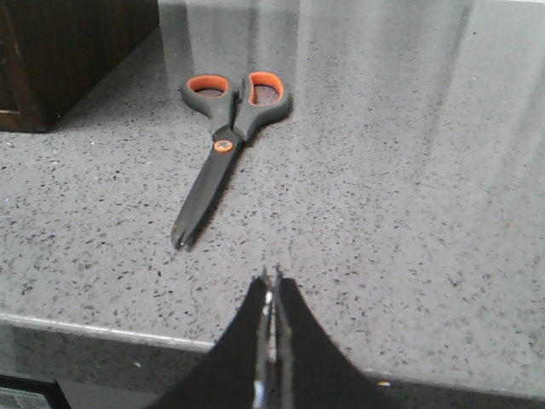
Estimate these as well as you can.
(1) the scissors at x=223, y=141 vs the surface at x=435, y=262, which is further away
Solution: The scissors at x=223, y=141.
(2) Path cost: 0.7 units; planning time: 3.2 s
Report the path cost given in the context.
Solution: The path cost is 0.7 units.
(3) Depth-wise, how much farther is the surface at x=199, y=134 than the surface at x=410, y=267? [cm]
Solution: 8.0cm.
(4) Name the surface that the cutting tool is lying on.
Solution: A speckled grey stone-like surface
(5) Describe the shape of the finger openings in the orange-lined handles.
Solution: Rounded loops
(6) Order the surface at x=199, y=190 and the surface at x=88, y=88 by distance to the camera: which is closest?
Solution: The surface at x=199, y=190.
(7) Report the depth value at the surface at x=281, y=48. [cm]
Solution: 38.9cm.
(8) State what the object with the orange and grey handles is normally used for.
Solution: It is normally used for cutting things such as paper.
